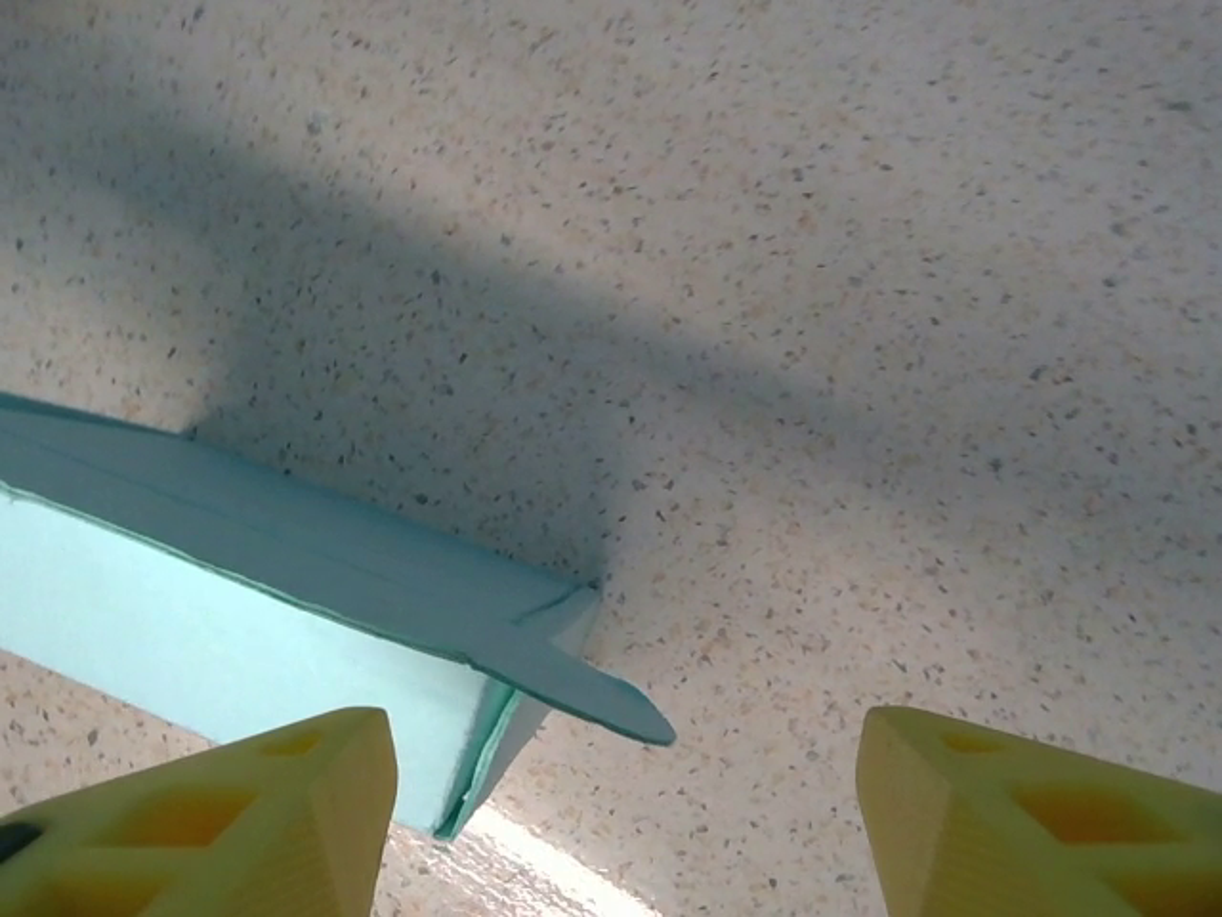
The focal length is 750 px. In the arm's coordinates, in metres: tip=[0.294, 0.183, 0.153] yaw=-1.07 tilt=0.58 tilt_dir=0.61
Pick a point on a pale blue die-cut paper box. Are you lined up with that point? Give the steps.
Pale blue die-cut paper box: pixel (235, 600)
Spot straight below the gripper: (633, 711)
Gap right in the picture ≈ -0.075 m
Gap up in the picture ≈ 0.016 m
Picture right, in the arm's axes = (cos(yaw), sin(yaw)) = (cos(-1.07), sin(-1.07)) = (0.480, -0.877)
Picture up, in the arm's axes = (-sin(yaw), cos(yaw)) = (0.877, 0.480)
Move = gap right × picture right + gap up × picture up = -0.075 × (0.480, -0.877) + 0.016 × (0.877, 0.480) = (-0.022, 0.073) m
New position = tip + move = (0.294, 0.183) + (-0.022, 0.073) = (0.272, 0.256) m
Length of the move = √((-0.022)² + 0.073²) = 0.076 m
Lined up (within 0.02 m)? 0.076 ≥ 0.02, so no
